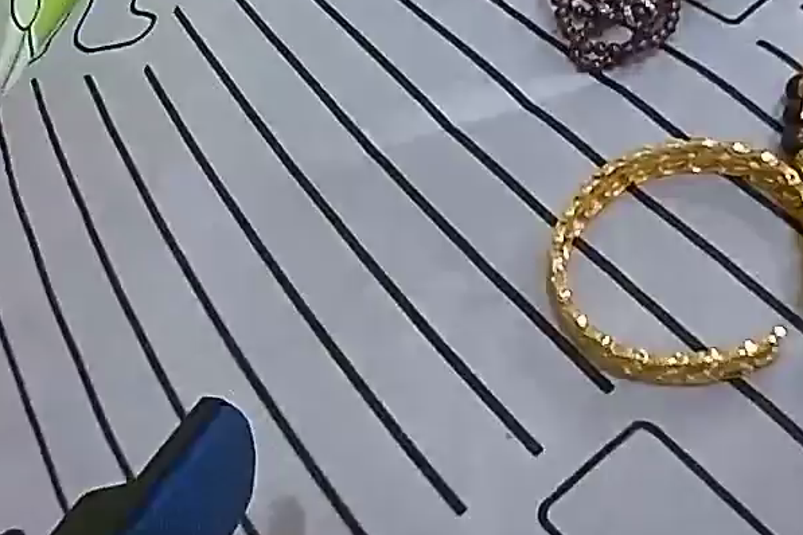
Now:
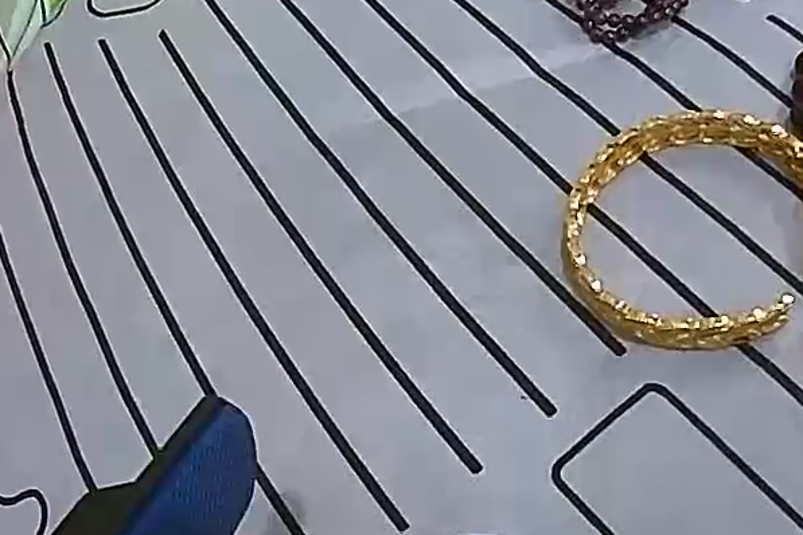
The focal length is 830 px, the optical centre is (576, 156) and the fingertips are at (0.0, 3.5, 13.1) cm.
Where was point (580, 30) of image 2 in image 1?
[566, 59]
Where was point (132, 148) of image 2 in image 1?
[115, 185]
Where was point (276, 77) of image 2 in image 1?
[259, 111]
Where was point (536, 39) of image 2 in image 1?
[521, 69]
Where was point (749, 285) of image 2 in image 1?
[741, 318]
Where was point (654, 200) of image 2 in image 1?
[642, 232]
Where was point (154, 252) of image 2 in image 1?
[136, 290]
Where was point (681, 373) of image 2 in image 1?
[671, 409]
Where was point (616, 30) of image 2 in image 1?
[602, 58]
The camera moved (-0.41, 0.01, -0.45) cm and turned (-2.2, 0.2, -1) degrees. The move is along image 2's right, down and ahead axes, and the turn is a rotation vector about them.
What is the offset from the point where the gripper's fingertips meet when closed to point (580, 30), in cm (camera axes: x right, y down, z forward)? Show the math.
In image 1: (566, 59)
Lens distortion: small
Without the rotation = (566, 59) rotated by (2.2, -0.2, 1) degrees = (565, 26)
Shift in x = 565 − 580 = -15 px
Pixels from centre = 565 − 576 = -11 px
Depth = (focal length × move right − pixels from centre × move ahead) / shift = (830 × (-0.41) − (-11) × (-0.45)) / (-15) = (-340.3 − 4.95) / (-15) = -345.25 / (-15) = 23.0 cm
Right of the camera = (x − centre x) × depth / focal length = (580 − 576) × 23.0 / 830 = 0.1 cm
Down from the camera = (y − centre y) × depth / focal length = (30 − 156) × 23.0 / 830 = -3.5 cm
From the fingertips = (right, down, depth) − fingertips = (0.1, -3.5, 23.0) − (0.0, 3.5, 13.1) = (0.1, -7.0, 9.9) cm
If I closed now, would that point be between the fingertips? no
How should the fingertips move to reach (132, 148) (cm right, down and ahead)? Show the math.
In image 1: (115, 185)
Lens distortion: too large to triangulate
Depth ≈ 21.0 cm
Right of the camera ≈ -12.5 cm
Down from the camera ≈ -0.2 cm
From the fingertips = (right, down, depth) − fingertips = (-12.5, -0.2, 21.0) − (0.0, 3.5, 13.1) = (-12.5, -3.7, 7.9) cm
If I closed now, would that point be between the fingertips? no
